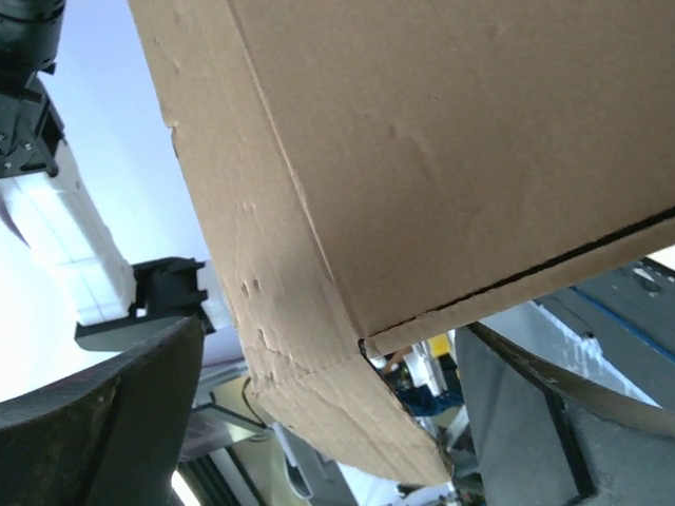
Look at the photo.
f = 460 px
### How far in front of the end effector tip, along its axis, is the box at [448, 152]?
It's 0.6 cm.

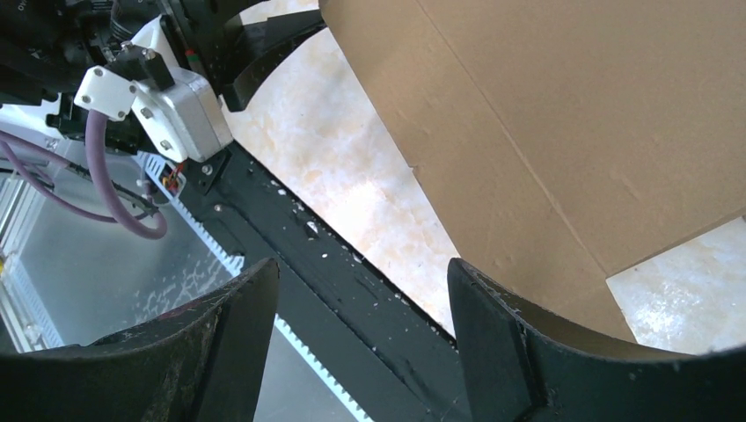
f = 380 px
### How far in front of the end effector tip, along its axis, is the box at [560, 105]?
It's 9.9 cm.

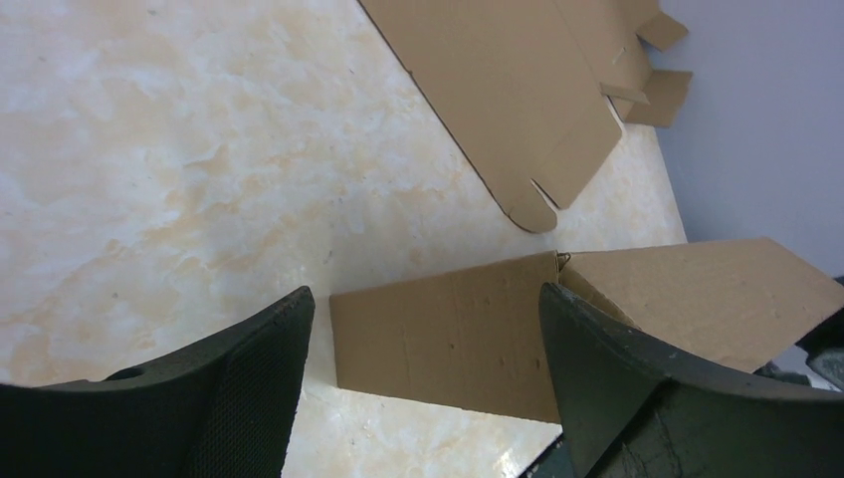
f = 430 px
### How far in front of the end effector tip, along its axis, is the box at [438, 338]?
It's 1.4 cm.

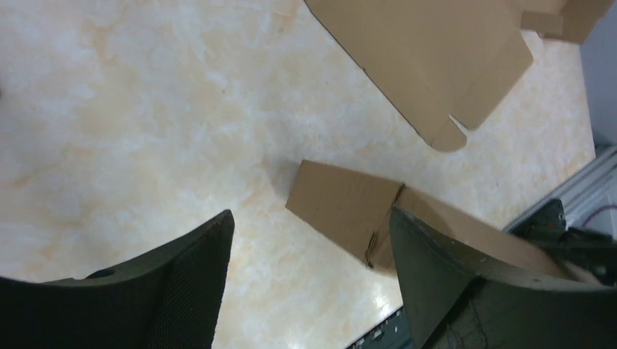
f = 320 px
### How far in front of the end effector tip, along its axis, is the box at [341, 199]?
It's 7.3 cm.

